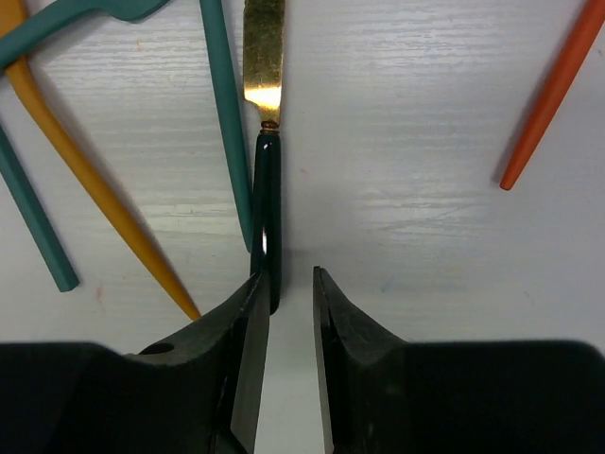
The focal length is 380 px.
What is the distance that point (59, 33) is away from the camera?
0.460 feet

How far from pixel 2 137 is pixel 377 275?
0.559 feet

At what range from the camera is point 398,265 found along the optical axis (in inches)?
6.73

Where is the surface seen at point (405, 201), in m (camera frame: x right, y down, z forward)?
(0.043, -0.012, 0.161)

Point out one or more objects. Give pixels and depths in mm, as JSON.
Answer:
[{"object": "dark green knife handle", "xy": [267, 209], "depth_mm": 155}]

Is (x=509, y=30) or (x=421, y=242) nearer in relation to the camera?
(x=509, y=30)

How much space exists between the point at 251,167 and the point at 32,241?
0.109m

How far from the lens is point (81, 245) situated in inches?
6.71

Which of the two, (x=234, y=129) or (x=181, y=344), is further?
(x=234, y=129)

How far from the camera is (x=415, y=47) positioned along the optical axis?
0.460ft

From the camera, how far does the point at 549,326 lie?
0.181 meters

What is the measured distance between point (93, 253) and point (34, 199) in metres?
0.034

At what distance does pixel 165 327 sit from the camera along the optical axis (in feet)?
0.606

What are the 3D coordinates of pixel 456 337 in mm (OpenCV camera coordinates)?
(74, 53, 182)

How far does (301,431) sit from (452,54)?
0.200 m

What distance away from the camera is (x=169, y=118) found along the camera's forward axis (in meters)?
0.151

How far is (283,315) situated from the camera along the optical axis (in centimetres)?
18.1

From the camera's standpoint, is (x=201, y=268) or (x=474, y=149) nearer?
(x=474, y=149)
